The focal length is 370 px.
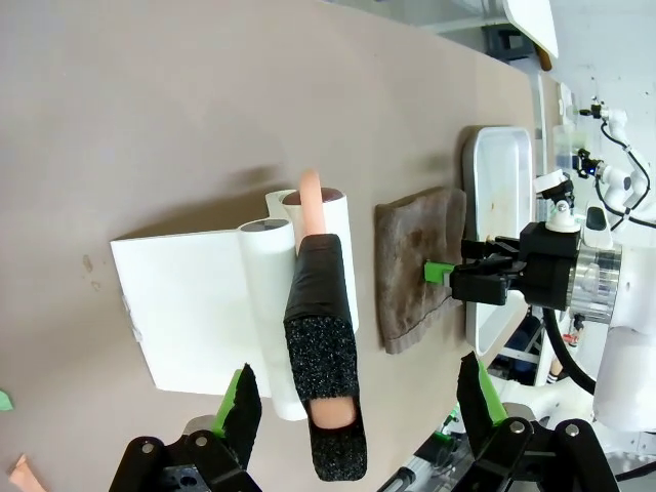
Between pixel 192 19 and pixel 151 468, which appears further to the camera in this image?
pixel 192 19

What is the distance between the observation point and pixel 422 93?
39.6cm

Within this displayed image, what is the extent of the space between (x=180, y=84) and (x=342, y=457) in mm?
224

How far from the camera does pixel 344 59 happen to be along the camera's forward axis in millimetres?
303

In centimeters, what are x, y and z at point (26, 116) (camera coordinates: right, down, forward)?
(-16.3, -7.3, 14.4)

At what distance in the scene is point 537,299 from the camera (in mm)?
332

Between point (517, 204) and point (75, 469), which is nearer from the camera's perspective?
point (75, 469)

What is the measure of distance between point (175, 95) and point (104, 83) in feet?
0.158

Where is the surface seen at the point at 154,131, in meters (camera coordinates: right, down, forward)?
(-0.105, -0.073, 0.201)

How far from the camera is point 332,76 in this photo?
0.297 metres

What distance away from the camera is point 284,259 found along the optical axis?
16.5cm

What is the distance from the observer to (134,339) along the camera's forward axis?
0.209 meters

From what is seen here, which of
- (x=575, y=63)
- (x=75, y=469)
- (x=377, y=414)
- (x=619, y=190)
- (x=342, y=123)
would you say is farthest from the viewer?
(x=575, y=63)

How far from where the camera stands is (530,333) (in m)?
2.047

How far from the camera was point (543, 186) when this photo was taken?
0.310 m

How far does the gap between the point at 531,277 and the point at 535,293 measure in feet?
0.057

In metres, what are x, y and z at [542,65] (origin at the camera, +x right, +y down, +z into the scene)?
(1.845, -1.604, 2.546)

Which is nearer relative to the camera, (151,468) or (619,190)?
(151,468)

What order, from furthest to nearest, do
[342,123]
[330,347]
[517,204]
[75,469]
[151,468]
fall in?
[517,204]
[342,123]
[75,469]
[330,347]
[151,468]

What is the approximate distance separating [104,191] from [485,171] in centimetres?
52.6

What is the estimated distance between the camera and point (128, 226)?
7.85 inches

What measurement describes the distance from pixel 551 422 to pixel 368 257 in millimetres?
682

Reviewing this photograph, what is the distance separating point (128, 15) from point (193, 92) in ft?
0.227
